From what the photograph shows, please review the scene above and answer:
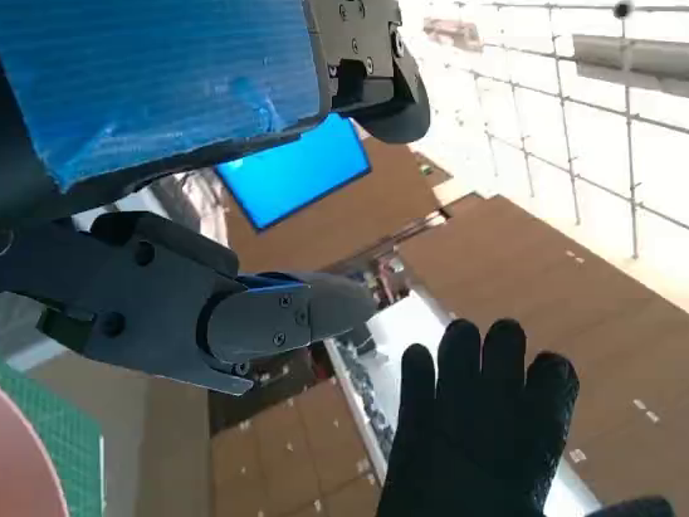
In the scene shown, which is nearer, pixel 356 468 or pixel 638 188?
pixel 356 468

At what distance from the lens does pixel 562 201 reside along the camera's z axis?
3.947 metres

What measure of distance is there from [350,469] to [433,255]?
58.99 inches

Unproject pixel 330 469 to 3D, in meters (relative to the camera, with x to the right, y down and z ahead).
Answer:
(-0.073, 1.066, 2.473)

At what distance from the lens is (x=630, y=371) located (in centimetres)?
221.5

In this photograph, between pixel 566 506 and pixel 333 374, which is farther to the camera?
pixel 333 374

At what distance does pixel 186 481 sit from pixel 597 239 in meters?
3.122

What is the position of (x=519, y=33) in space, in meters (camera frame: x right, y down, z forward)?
(1.294, -1.663, 3.657)

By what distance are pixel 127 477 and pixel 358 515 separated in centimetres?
102.2

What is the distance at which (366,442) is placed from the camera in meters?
2.552

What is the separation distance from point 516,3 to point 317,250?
228.8 cm

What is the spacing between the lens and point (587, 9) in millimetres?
3048

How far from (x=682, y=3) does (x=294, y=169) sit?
2.509 metres

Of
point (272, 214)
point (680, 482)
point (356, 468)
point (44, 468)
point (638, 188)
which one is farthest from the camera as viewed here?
point (638, 188)

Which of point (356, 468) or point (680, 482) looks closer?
point (680, 482)

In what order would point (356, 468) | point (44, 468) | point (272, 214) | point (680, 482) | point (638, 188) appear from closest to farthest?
point (44, 468), point (272, 214), point (680, 482), point (356, 468), point (638, 188)

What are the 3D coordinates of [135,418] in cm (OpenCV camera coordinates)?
(-94.4, 72.0, 218.3)

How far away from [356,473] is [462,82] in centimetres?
358.9

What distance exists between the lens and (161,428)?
237.0 cm

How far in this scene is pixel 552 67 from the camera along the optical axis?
3.533 metres

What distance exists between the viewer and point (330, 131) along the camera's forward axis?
3.805ft

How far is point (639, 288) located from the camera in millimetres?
2578

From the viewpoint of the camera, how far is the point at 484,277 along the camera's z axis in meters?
3.010
